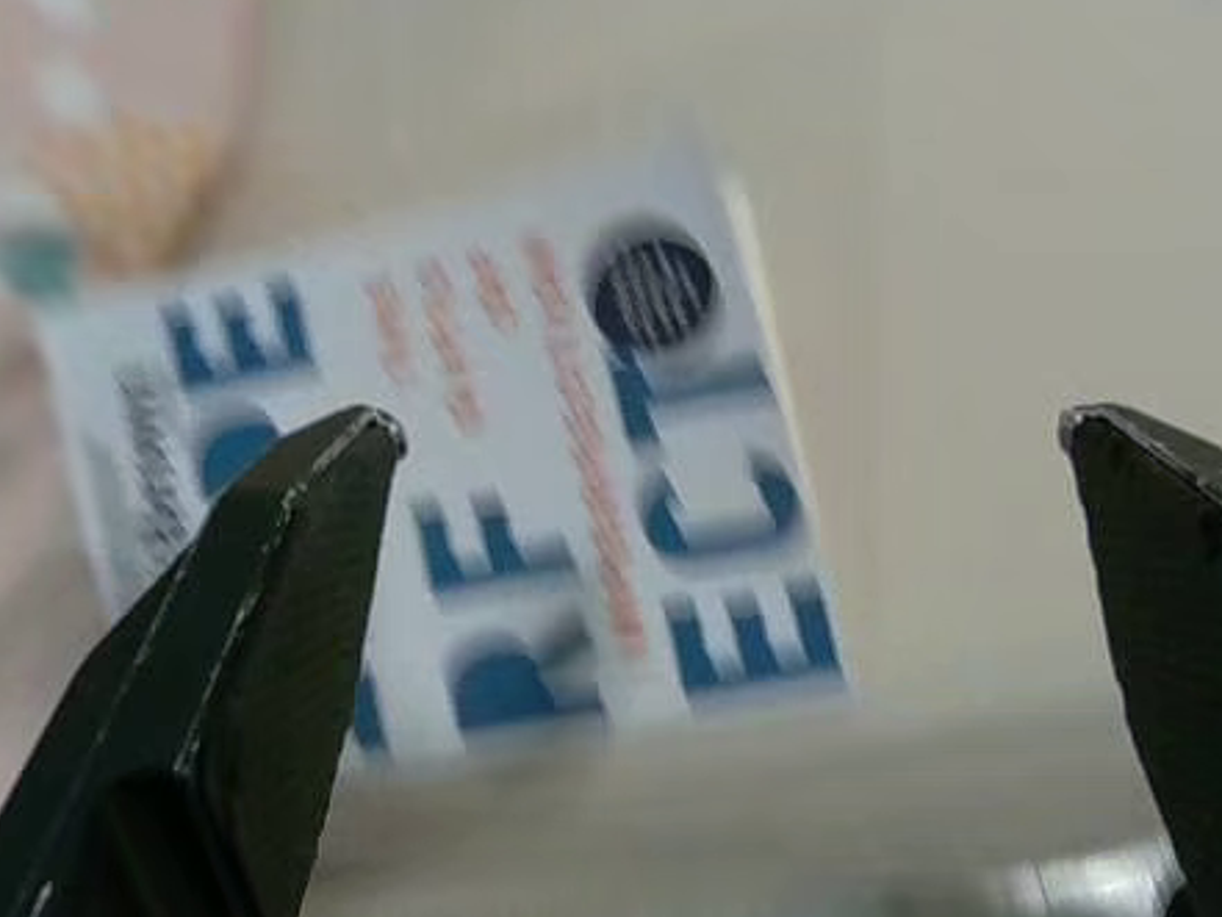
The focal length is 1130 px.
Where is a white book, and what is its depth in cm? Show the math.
Pixel: (464, 466)
Edge pixels: (381, 224), (492, 730)
Span in the image = √((492 - 381)² + (730 - 224)²) = 518 px
Actual span ≈ 13.8 cm
Distance from the camera = focal length × actual span / span in the image = 1130 × 13.8 / 518 = 30.1 cm
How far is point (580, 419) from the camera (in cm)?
29.2
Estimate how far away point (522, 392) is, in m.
0.29
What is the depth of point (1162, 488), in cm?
9.2
